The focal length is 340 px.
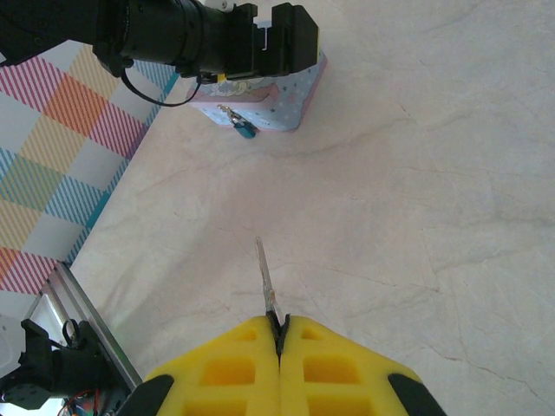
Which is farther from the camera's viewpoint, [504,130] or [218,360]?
[504,130]

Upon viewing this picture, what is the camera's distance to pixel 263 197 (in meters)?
0.45

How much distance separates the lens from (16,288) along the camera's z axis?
69.2cm

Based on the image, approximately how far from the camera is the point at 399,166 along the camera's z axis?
13.99 inches

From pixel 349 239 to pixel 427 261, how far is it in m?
0.08

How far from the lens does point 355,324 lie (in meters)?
0.32

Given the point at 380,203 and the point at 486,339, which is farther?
the point at 380,203

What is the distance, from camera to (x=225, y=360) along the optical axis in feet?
0.23

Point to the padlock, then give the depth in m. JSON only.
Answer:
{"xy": [246, 130], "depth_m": 0.494}

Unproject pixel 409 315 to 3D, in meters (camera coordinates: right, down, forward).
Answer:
(0.120, 0.093, 0.298)

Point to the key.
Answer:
[264,277]

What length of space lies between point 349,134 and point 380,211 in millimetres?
110

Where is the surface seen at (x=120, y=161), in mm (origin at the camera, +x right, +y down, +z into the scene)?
(-341, -106, 755)

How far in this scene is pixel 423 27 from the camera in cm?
40.3

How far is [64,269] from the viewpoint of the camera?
696 mm

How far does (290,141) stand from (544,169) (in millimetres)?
277

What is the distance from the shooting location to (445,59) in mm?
371

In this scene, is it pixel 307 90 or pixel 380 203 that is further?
pixel 307 90

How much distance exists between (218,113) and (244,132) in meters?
0.05
